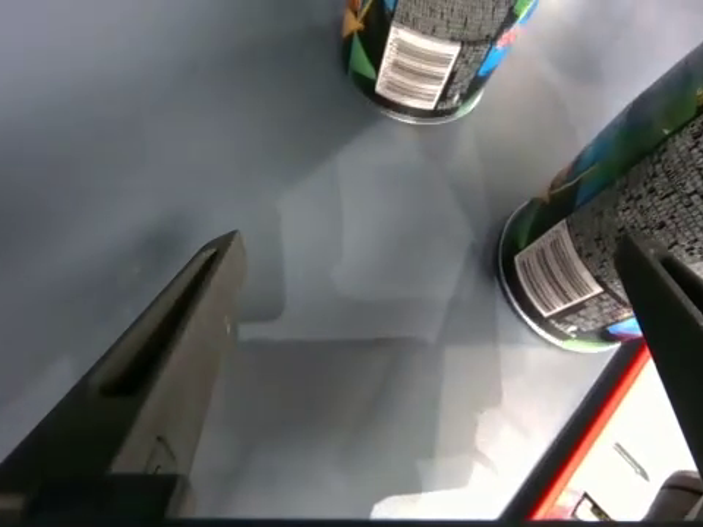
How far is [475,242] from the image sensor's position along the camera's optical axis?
0.187 m

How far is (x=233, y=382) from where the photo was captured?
160 millimetres

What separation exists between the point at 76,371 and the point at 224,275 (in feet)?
0.253

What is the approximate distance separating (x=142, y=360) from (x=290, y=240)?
9.7cm

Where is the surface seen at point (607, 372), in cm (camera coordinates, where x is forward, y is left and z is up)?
(17.5, -9.8, -4.2)

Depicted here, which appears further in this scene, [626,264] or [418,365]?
[418,365]

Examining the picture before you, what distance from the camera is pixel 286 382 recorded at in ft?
0.532

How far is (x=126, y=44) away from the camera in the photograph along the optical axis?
0.659 feet

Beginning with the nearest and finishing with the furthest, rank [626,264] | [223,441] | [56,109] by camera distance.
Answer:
[626,264], [223,441], [56,109]

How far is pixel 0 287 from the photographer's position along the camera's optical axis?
164 millimetres

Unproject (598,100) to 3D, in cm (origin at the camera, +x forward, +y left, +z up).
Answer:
(21.9, -11.7, 7.8)

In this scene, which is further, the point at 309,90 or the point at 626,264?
the point at 309,90

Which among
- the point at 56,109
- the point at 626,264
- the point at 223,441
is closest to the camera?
the point at 626,264

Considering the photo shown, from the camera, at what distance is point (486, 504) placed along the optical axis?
0.155 metres

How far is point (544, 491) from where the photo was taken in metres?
0.160

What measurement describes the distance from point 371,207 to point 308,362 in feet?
0.210

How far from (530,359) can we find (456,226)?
0.059 meters

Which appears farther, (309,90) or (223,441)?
(309,90)

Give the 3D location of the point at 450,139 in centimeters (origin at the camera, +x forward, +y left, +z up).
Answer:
(20.2, -4.2, 5.2)

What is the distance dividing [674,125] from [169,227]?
157mm

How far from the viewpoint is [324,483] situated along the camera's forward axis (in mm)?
152

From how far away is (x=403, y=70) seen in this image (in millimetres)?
175

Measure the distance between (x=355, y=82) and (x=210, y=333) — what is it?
0.444 feet
